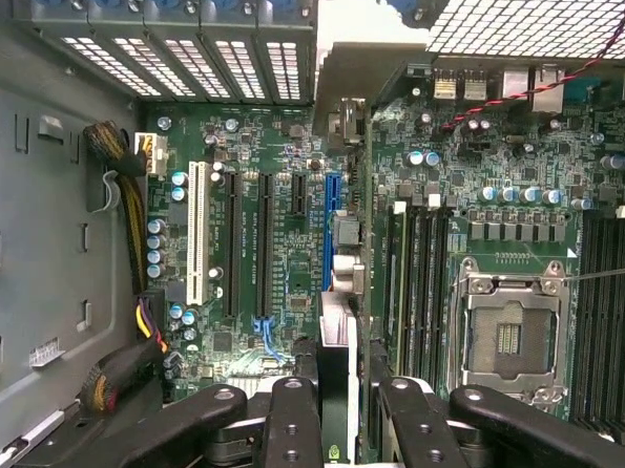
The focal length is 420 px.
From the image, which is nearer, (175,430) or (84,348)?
(175,430)

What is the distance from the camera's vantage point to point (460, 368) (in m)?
0.259

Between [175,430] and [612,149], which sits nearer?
[175,430]

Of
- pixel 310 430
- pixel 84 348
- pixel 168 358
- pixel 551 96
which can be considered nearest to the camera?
pixel 310 430

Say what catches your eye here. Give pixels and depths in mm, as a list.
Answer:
- bare processor socket [509, 338]: 258 mm
- motherboard [504, 175]: 256 mm
- gpu [341, 385]: 122 mm

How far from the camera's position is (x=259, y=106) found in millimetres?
253

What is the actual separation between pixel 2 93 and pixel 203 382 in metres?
0.189

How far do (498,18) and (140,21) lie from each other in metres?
0.146

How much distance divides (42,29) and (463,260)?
0.240 m

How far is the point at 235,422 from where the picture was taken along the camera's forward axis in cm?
9.8

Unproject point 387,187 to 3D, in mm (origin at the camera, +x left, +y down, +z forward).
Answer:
(-46, -29, 256)

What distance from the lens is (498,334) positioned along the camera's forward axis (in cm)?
25.8

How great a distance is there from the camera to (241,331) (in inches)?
10.21

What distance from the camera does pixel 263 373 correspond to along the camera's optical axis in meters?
0.259

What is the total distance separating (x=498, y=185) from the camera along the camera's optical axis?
0.256 meters

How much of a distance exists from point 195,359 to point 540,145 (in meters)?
0.254

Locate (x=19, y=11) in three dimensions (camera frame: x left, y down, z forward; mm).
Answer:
(104, -79, 145)

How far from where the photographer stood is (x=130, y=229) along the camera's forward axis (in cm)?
24.2
